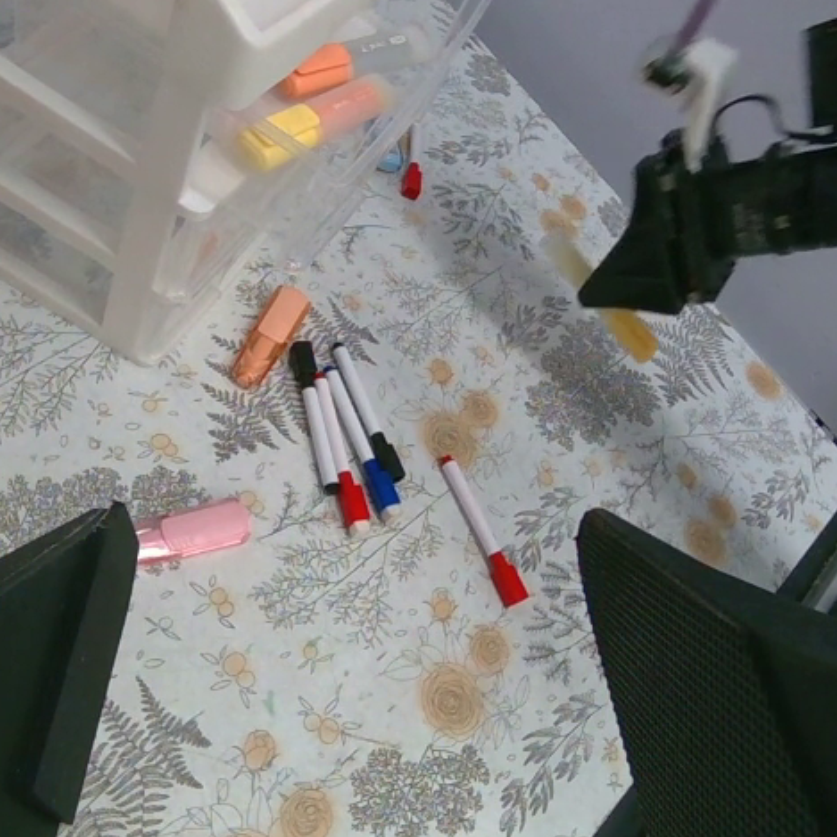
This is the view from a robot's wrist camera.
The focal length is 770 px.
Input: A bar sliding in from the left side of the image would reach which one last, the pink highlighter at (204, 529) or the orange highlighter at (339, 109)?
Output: The orange highlighter
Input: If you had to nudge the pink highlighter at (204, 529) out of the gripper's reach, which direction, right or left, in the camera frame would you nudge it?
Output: Left
